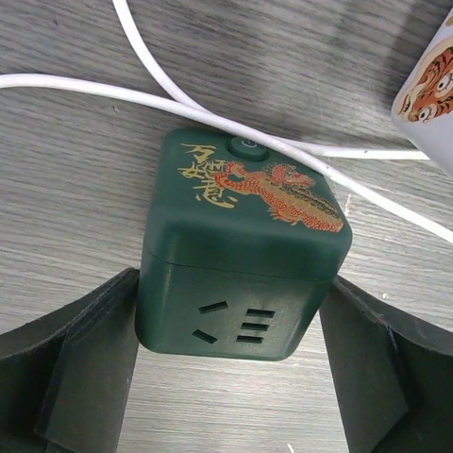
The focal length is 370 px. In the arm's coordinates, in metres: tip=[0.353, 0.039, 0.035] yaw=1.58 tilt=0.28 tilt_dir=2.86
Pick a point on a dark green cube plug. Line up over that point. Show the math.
Dark green cube plug: at (248, 235)
Spot straight below the gripper: (231, 273)
Error right in the image ≈ 0.002 m
Error up in the image ≈ 0.046 m
Image right, in the arm's axes = (cos(yaw), sin(yaw)) = (cos(1.58), sin(1.58)) = (-0.009, 1.000)
Image up, in the arm's axes = (-sin(yaw), cos(yaw)) = (-1.000, -0.009)
Move = error right × image right + error up × image up = 0.002 × (-0.009, 1.000) + 0.046 × (-1.000, -0.009) = (-0.046, 0.002) m
New position = tip + move = (0.353, 0.039) + (-0.046, 0.002) = (0.307, 0.041) m
Distance to move = √((-0.046)² + 0.002²) = 0.046 m
Lined up already (within 0.02 m)? 0.046 ≥ 0.02, so no
